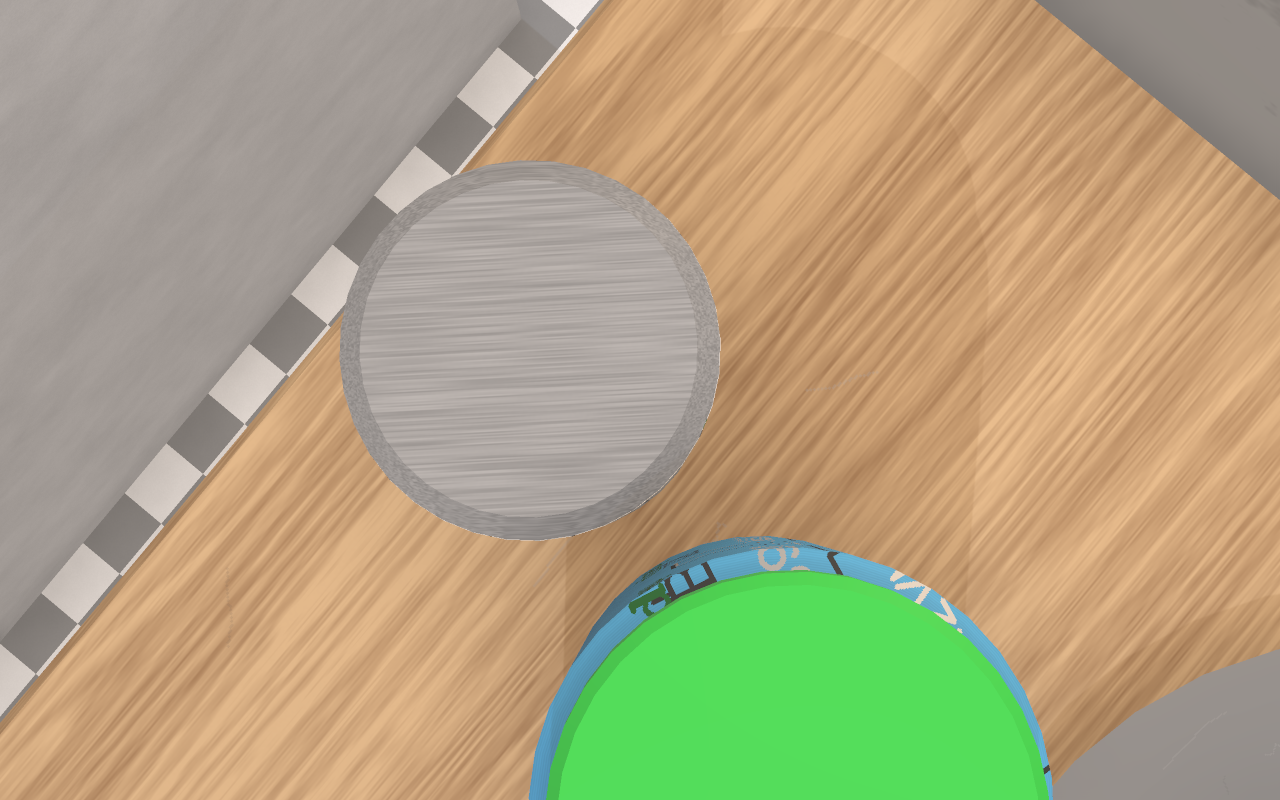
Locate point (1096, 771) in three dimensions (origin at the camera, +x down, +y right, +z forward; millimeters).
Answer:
(80, 98, 510)

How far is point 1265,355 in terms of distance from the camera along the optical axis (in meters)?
0.528

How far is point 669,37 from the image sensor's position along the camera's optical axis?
0.533 m

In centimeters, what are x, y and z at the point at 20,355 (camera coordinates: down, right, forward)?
(-1.7, -24.3, 93.2)

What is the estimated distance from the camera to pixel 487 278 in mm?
408

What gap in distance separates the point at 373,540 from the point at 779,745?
0.176 metres

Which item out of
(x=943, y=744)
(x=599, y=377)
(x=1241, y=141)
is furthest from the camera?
(x=1241, y=141)

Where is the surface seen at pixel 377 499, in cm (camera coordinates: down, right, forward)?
(2.2, -5.8, 52.9)

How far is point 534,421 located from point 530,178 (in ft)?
0.137

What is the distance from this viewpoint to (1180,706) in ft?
1.675

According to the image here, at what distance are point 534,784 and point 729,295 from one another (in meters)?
0.166

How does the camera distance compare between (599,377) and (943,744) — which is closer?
(943,744)

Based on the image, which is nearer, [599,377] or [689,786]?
[689,786]

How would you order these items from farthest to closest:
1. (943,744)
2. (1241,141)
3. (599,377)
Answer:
(1241,141) > (599,377) > (943,744)

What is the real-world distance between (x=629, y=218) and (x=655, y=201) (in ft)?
0.405

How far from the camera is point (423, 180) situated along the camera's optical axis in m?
1.313

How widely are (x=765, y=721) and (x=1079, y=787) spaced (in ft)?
0.518

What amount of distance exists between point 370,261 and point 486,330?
0.078ft

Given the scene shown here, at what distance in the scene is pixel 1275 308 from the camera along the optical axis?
0.529m

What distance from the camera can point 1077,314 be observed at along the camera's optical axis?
20.84 inches

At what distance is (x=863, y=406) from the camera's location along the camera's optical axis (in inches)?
20.82

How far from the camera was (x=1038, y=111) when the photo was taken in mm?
531
